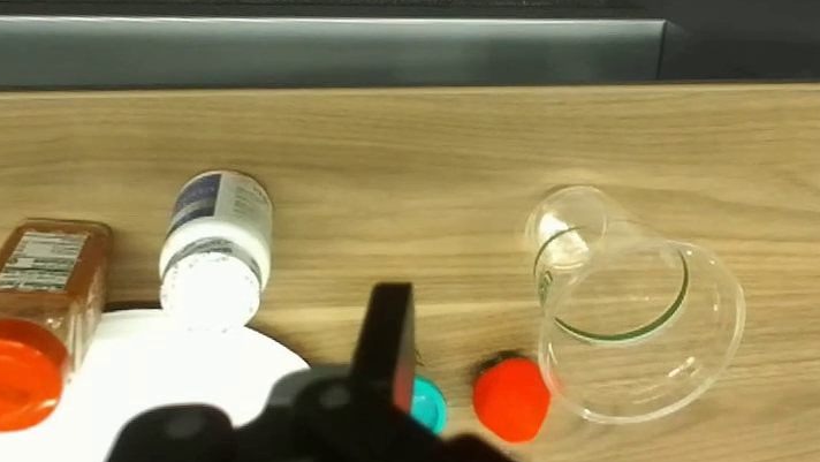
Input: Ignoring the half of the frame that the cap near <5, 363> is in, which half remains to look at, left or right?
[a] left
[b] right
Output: b
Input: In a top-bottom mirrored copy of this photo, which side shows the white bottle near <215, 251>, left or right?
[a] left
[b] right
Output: a
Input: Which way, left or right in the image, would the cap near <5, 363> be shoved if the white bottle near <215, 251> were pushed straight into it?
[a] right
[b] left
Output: b
